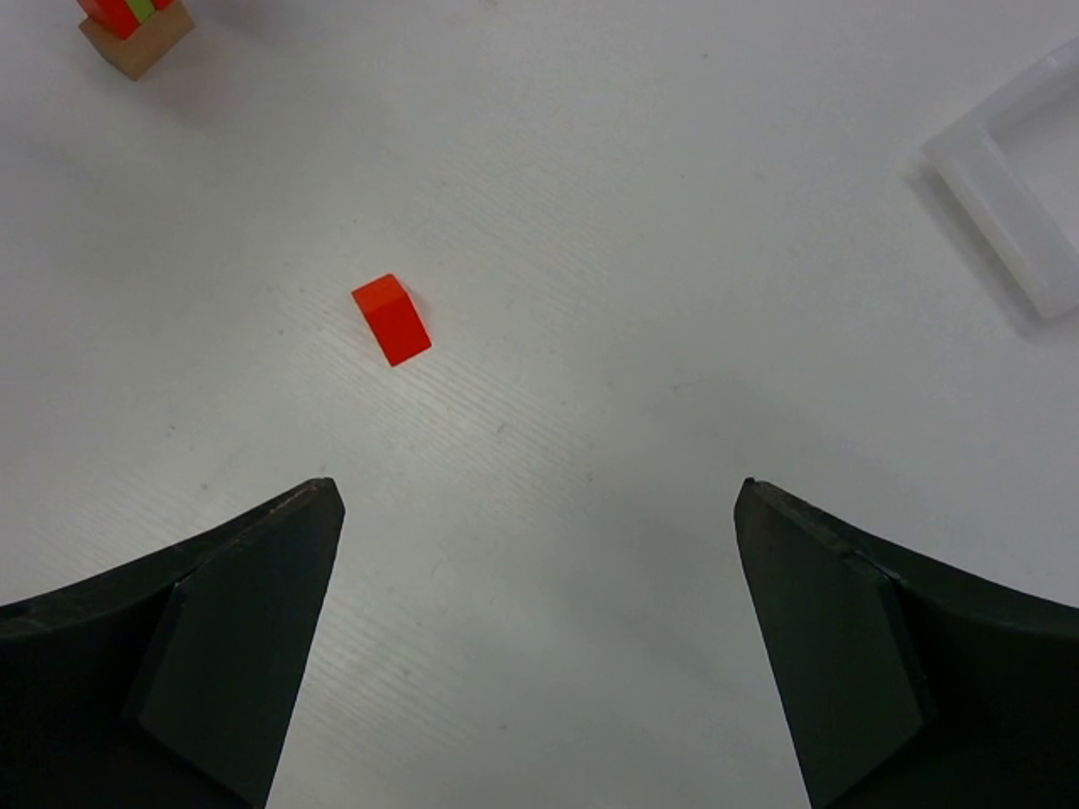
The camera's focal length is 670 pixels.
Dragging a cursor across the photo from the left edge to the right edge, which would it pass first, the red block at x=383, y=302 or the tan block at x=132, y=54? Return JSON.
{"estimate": "the tan block"}
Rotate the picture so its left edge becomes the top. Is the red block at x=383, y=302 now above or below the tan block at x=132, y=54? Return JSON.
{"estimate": "below"}
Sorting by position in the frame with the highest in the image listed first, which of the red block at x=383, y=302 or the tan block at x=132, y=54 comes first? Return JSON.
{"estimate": "the tan block"}
